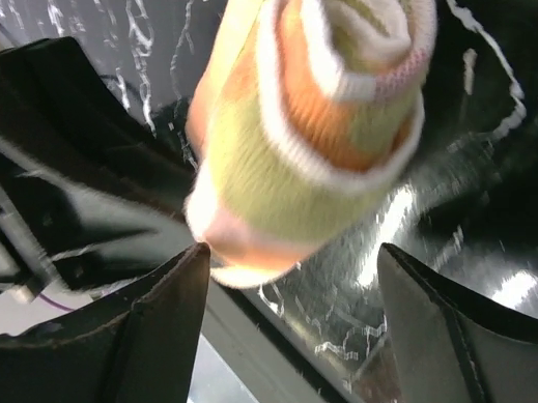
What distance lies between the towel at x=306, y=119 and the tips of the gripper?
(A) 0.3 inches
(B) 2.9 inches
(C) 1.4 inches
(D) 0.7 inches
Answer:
B
